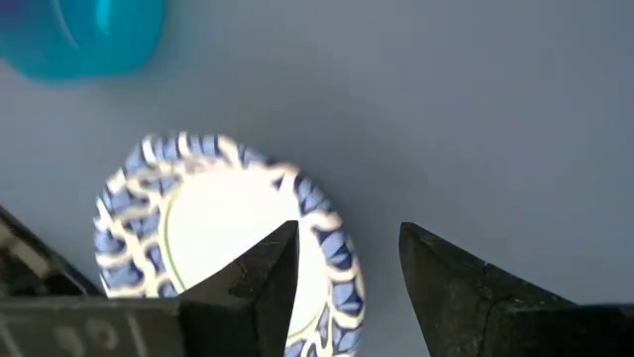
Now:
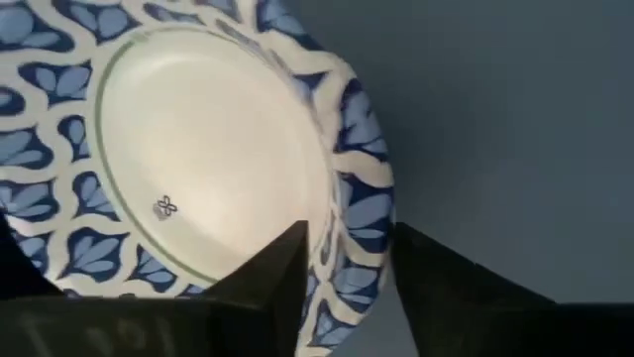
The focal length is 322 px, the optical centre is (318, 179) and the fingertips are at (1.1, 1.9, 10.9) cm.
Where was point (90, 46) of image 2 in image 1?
[158, 199]
